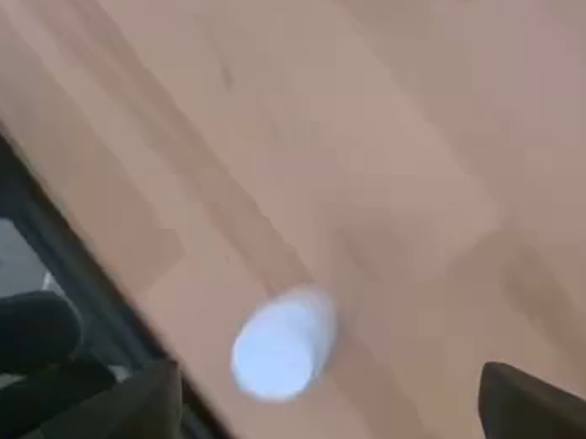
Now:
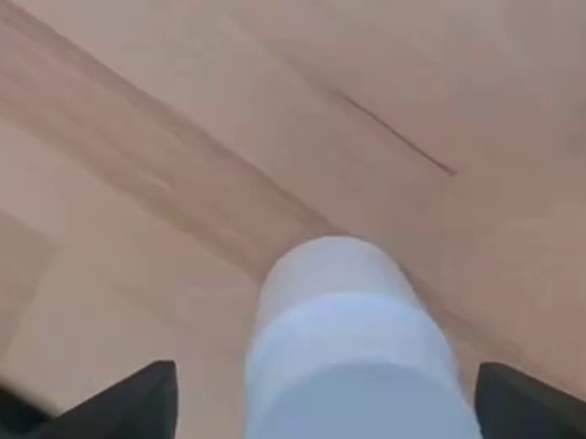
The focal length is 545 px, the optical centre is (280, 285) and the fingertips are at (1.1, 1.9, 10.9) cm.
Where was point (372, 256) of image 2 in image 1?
[323, 297]
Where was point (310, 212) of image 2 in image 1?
[307, 273]
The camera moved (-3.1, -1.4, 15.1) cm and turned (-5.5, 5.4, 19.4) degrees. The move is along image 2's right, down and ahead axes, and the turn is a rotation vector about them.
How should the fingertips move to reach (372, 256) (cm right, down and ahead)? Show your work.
Match in image 1: (323, 297)
Lens distortion: small
Corrected for the turn = (323, 297) rotated by (5.5, -5.4, -19.4) degrees = (265, 239)
Parallax in x = 265 - 372 = -107 px
Pixels from centre = 265 - 280 = -15 px
Depth = (focal length · move right - pixels from centre · move ahead) / parallax = (545 · (-3.1) - (-15) · 15.1) / (-107) = (-1689.5 - (-226.5)) / (-107) = -1463 / (-107) = 13.7 cm
Right of the camera = (x - centre x) · depth / focal length = (372 - 280) · 13.7 / 545 = 2.3 cm
Down from the camera = (y - centre y) · depth / focal length = (256 - 285) · 13.7 / 545 = -0.7 cm
Offset = (right, down, depth) - fingertips = (2.3, -0.7, 13.7) - (1.1, 1.9, 10.9) = (1.2, -2.6, 2.8) cm
If I closed now, would that point be between the fingertips? no
